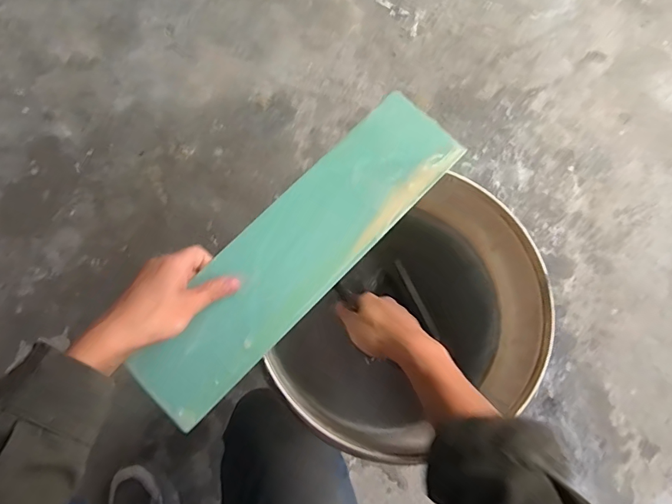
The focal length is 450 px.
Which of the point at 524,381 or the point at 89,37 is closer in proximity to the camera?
the point at 524,381

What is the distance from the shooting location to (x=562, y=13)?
0.97 metres

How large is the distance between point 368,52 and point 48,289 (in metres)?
0.78

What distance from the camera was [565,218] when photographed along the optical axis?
0.88 meters

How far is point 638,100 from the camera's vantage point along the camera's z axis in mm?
939

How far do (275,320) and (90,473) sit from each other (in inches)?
20.71

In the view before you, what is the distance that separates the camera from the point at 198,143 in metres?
0.85

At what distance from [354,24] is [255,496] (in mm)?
884

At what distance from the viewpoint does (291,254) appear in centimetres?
44.9

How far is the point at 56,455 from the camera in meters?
0.30

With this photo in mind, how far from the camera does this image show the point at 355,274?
1.969ft

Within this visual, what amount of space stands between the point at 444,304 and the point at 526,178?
16.98 inches

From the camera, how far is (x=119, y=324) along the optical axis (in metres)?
0.35

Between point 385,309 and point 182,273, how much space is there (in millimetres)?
219

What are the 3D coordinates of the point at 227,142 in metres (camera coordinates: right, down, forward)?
(-0.216, -0.215, 0.862)

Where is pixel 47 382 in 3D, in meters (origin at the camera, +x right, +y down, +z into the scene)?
(-0.213, 0.096, 0.311)

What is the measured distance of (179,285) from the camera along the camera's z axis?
391mm

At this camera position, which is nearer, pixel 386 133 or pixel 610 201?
pixel 386 133

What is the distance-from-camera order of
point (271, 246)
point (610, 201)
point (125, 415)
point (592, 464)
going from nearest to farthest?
point (271, 246) → point (125, 415) → point (592, 464) → point (610, 201)

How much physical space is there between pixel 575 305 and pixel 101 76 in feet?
3.33

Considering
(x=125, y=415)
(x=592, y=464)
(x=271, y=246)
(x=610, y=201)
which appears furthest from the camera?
(x=610, y=201)

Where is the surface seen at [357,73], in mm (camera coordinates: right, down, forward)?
(42, -364, 916)

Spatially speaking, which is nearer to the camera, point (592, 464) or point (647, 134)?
point (592, 464)
